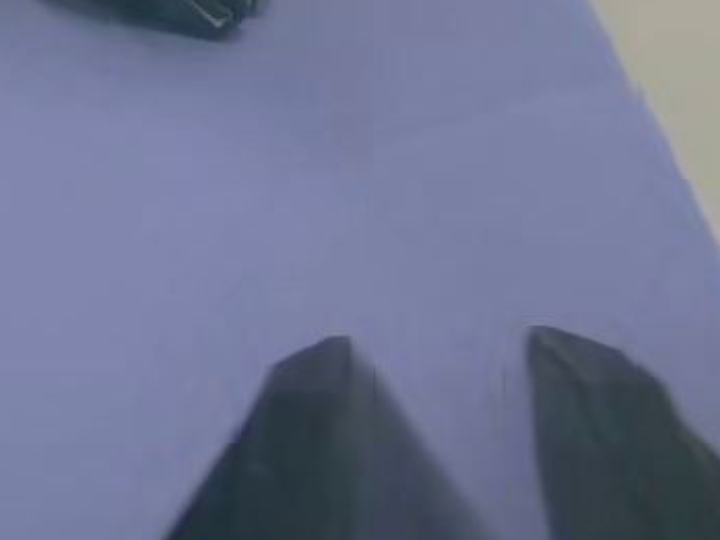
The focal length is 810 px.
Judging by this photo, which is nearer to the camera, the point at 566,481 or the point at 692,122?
the point at 566,481

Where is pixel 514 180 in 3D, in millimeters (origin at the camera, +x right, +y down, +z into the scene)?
(22, -13, 114)

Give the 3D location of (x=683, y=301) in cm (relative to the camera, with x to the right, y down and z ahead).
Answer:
(4.3, 0.4, 10.7)

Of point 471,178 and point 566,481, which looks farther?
point 471,178

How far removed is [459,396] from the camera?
0.329 ft

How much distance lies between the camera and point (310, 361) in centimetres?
8.9

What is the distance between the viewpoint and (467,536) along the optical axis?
9.2 centimetres

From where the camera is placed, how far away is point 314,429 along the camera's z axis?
7.3 cm

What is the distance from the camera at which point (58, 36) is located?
0.457ft

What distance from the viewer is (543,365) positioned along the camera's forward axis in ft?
0.284

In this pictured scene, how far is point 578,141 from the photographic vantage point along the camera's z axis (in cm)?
11.8

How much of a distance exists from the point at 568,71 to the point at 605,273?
3.7 cm

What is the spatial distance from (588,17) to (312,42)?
1.79 inches

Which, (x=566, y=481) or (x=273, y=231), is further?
(x=273, y=231)

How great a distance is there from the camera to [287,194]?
11.7 centimetres

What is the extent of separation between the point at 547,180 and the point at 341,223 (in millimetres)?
30

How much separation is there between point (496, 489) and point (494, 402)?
0.011 metres

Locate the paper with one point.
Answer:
[108,240]
